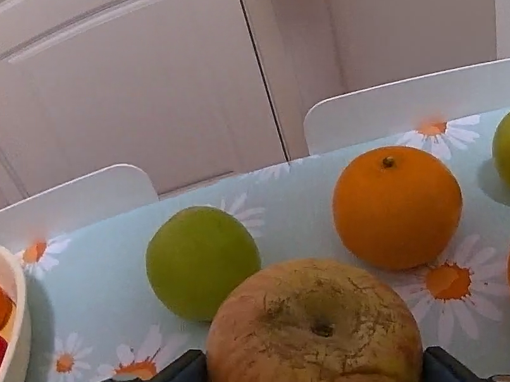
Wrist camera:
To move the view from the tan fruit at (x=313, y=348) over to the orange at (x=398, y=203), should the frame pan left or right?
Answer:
right
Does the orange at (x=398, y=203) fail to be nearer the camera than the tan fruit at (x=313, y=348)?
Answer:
yes
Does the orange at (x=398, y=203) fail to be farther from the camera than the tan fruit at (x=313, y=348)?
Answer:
no
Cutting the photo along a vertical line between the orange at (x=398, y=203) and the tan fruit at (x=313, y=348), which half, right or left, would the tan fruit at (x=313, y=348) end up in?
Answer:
left
